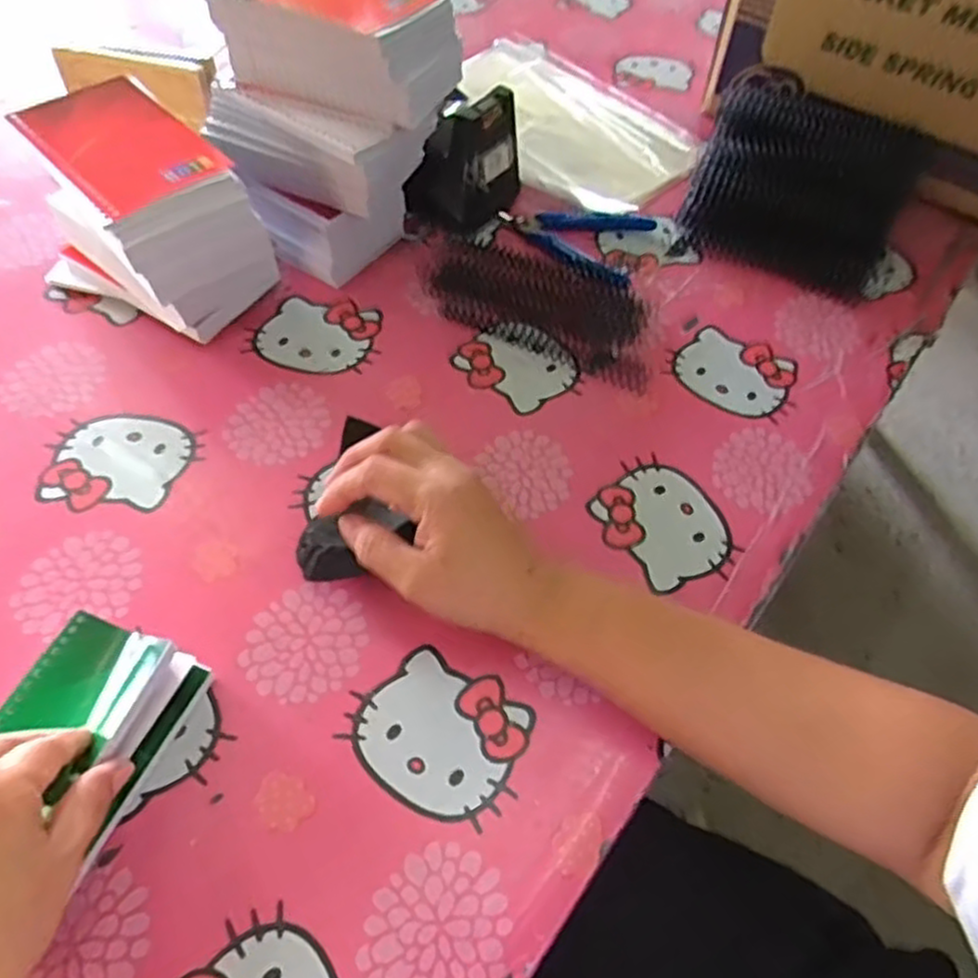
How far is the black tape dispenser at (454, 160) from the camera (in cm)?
58.1
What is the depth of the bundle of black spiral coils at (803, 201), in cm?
61.4
